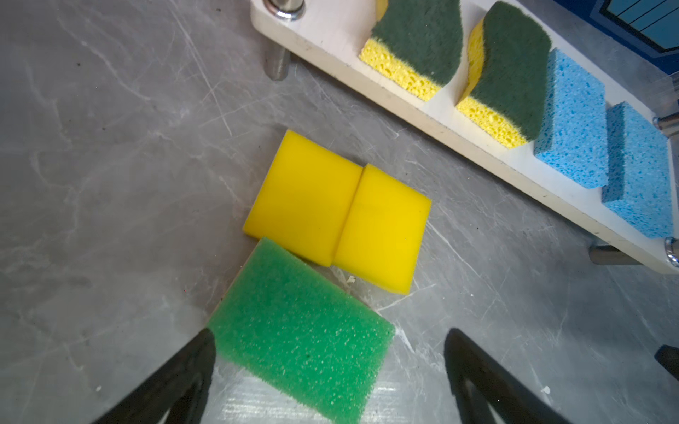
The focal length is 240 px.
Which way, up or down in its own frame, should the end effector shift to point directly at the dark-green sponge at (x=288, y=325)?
Down.
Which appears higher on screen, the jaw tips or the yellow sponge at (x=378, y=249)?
The yellow sponge at (x=378, y=249).
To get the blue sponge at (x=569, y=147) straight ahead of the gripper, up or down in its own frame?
Up.
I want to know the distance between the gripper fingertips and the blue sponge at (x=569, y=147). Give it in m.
About 0.270 m.
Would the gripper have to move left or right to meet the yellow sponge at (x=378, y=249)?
Right.
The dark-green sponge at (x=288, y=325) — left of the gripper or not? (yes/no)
Yes.
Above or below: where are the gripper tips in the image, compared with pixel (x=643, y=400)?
Above.
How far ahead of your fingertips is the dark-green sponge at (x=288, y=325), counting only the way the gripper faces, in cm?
About 4.4 cm.
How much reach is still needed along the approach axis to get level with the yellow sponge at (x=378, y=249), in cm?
About 9.8 cm.
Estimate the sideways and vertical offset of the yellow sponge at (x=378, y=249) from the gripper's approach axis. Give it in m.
Right: 0.040 m, then down: 0.028 m.
